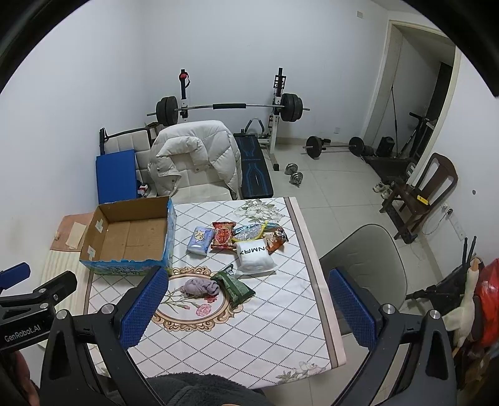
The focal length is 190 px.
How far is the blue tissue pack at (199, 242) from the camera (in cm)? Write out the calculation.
True size ≈ 10.3 cm
Edges: (195, 254), (205, 226)
Size in pixels = √((205 - 195)² + (254 - 226)²) = 30 px
Distance = focal length · true size / size in pixels = 190 · 10.3 / 30 = 65.2 cm
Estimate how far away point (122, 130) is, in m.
1.268
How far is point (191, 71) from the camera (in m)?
1.588
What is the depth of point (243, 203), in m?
0.774
